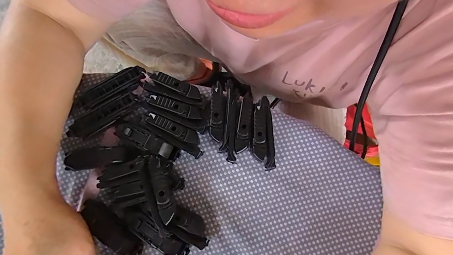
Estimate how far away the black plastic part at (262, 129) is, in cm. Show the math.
Edge pixels: (263, 96), (269, 170)
True size ≈ 8.3 cm
Size in pixels = √((269 - 263)² + (170 - 96)²) = 74 px
Focal length ≈ 230 px
Distance from the camera = focal length · true size / size in pixels = 230 · 8.3 / 74 = 25.8 cm
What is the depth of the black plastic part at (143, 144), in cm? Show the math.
Edge pixels: (116, 127), (176, 156)
True size ≈ 7.5 cm
Size in pixels = √((176 - 116)² + (156 - 127)²) = 67 px
Distance from the camera = focal length · true size / size in pixels = 230 · 7.5 / 67 = 25.7 cm
